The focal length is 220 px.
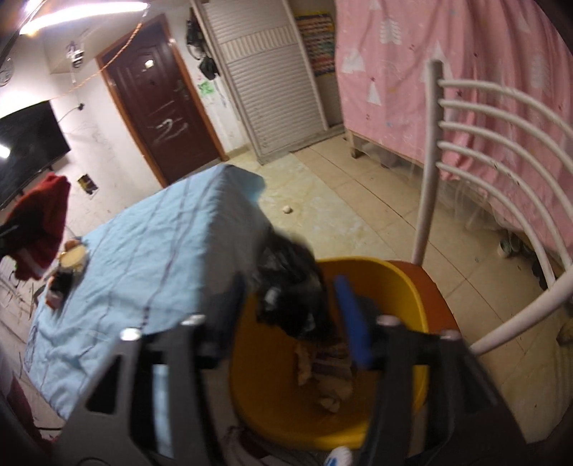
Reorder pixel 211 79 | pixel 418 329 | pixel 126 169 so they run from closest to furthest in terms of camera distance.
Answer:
1. pixel 418 329
2. pixel 211 79
3. pixel 126 169

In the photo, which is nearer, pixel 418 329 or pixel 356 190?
pixel 418 329

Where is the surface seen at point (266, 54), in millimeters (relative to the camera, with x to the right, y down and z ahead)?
(-207, -1457, 1450)

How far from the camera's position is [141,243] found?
23.1cm

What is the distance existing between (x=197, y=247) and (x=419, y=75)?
118.2 centimetres

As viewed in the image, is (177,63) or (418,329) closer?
(418,329)

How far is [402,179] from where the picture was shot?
133.4 cm

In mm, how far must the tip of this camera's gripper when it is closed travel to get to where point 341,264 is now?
160

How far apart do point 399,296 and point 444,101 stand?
0.292m

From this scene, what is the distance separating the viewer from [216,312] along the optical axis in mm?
83

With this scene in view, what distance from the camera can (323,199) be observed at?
142.2cm

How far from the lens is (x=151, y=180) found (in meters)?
2.288

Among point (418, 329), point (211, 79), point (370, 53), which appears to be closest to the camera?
point (418, 329)

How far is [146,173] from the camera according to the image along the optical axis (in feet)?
7.245

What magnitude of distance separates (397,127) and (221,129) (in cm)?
195.5

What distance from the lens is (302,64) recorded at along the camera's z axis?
1596 mm

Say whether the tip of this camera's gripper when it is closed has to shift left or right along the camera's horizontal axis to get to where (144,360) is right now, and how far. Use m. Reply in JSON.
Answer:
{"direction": "left", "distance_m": 0.054}

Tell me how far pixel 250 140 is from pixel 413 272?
181.6 cm

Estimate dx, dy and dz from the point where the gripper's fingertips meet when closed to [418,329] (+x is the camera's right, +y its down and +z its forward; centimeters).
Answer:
(13.4, 7.3, 5.7)

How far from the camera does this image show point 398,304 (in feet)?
0.820

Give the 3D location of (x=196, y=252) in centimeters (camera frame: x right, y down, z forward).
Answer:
(-8.6, 2.5, 18.7)

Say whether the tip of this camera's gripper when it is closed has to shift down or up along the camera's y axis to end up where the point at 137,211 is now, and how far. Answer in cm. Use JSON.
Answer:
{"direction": "up", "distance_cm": 6.1}

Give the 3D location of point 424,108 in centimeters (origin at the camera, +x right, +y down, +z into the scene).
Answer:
(65.8, -57.6, 82.6)

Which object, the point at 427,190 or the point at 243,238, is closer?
the point at 243,238

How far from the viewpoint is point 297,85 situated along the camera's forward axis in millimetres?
1709

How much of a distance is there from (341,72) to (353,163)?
0.716 metres

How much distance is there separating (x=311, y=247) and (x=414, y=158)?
29.73 inches
